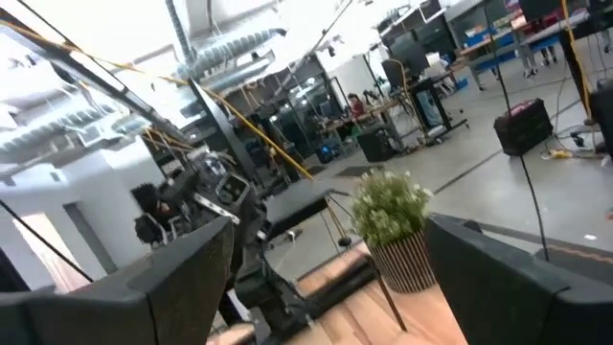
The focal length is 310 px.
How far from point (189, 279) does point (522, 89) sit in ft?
19.86

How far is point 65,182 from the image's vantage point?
507.7cm

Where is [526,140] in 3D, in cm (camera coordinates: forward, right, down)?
(313.2, 227.6, -34.2)

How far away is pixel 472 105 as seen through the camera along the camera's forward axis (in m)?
5.44

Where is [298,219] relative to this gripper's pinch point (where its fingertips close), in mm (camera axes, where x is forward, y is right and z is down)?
(958, -27, 139)

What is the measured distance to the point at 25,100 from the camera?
3.95 meters

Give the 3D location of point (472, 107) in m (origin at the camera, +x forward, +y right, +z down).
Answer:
(5.395, 2.969, -1.157)

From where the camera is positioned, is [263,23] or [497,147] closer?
[497,147]

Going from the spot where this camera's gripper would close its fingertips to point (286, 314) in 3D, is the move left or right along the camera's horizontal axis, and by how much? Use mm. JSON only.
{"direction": "left", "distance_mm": 46}

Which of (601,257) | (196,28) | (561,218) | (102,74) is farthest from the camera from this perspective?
(196,28)

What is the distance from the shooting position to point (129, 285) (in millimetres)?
61

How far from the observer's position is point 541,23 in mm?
2743

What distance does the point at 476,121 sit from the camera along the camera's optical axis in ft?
16.80

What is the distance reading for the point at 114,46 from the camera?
388.6 cm

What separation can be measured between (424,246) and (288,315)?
0.32 metres

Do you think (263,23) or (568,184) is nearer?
(568,184)

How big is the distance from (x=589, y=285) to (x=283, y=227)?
1.02 meters

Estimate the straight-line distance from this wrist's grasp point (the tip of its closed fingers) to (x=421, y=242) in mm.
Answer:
524

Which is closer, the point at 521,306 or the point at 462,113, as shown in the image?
the point at 521,306

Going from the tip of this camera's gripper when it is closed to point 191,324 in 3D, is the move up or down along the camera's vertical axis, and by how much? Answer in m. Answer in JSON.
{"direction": "down", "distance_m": 0.019}

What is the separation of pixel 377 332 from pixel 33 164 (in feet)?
19.82

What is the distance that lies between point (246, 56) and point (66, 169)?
355.6cm

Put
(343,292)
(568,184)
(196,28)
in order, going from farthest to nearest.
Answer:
(196,28) → (568,184) → (343,292)

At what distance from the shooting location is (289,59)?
215.07 inches

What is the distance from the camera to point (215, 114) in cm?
102.4

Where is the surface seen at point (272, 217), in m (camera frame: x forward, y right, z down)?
(1.105, -0.109, 0.153)

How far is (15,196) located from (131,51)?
114.37 inches
